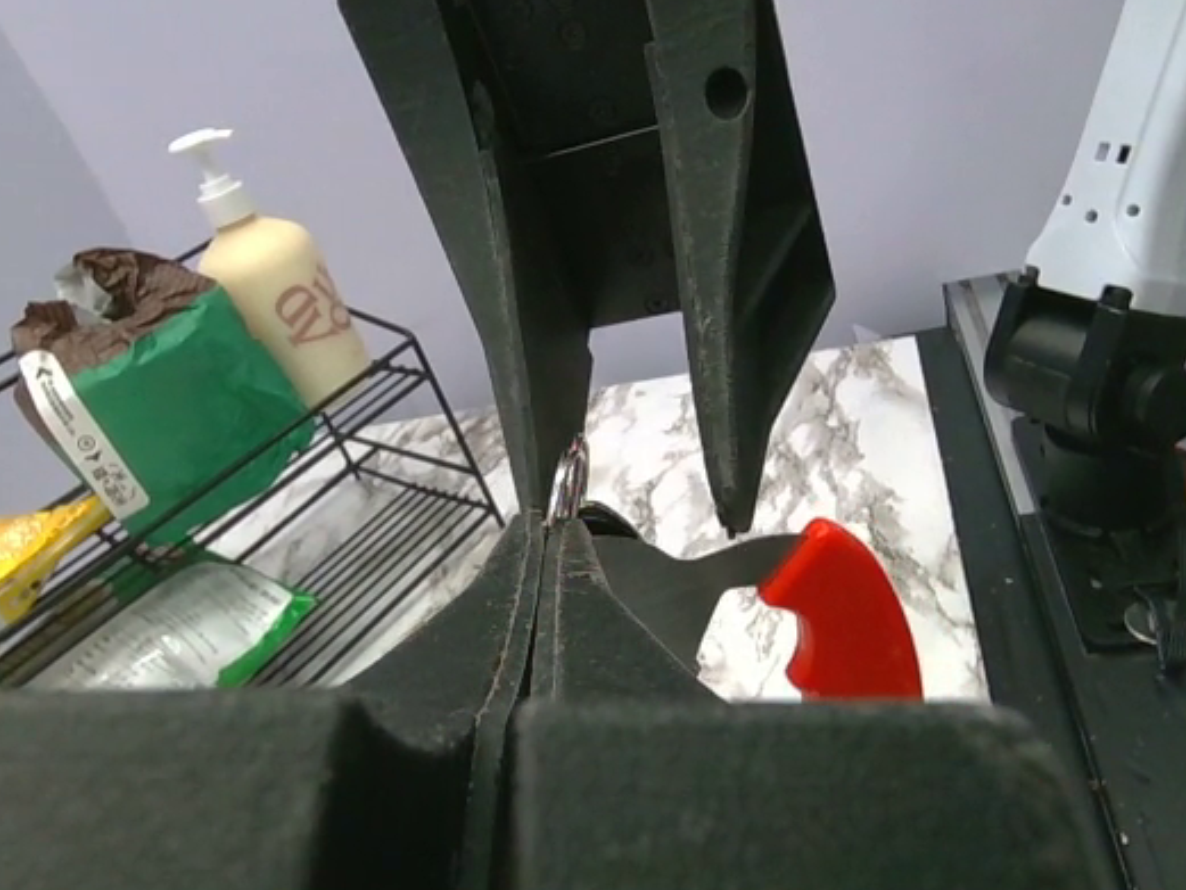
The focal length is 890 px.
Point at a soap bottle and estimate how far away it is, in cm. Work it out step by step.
Position in the image: (267, 260)
Edges: (227, 287), (303, 230)
Size in the image = √((303 - 227)² + (287 - 230)²) = 95 px
Physical size ≈ 6.3 cm
Distance from the camera = focal length · physical size / size in the image = 890 · 6.3 / 95 = 59.0 cm
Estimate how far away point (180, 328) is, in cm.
49.4
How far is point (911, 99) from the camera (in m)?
0.680
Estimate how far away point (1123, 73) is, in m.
0.404
